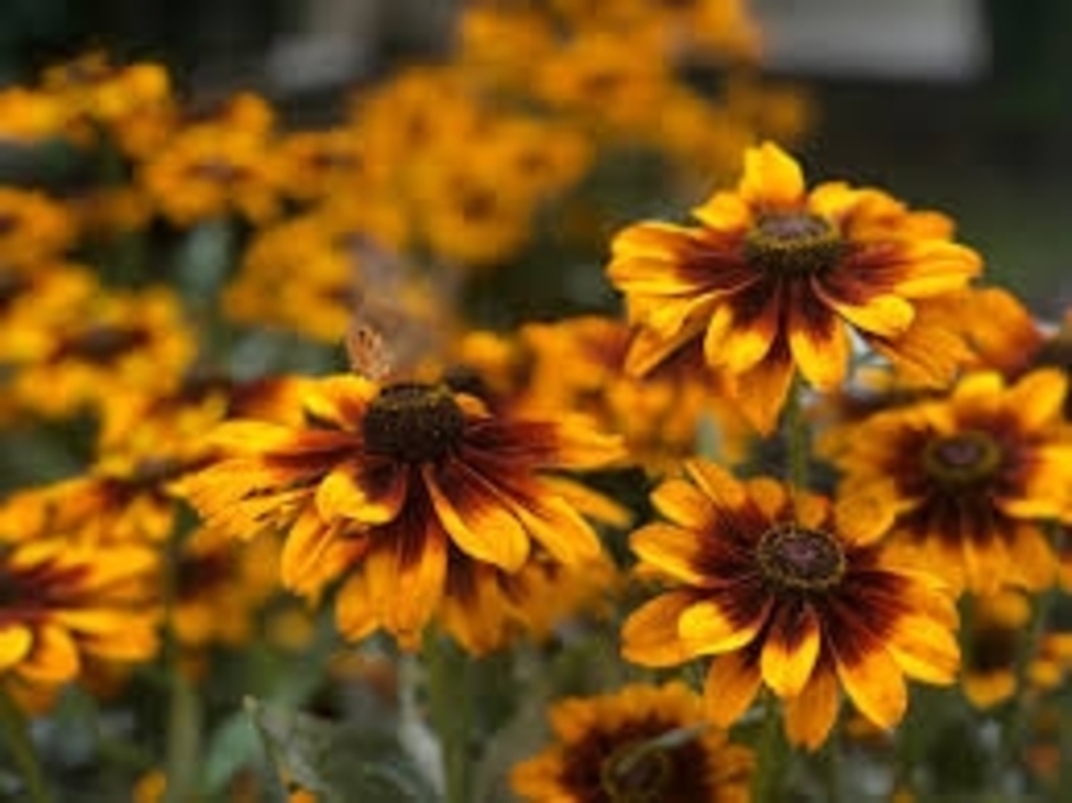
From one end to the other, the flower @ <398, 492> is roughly 8 cm.
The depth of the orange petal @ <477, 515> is 66 cm.
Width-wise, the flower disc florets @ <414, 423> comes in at 2 cm.
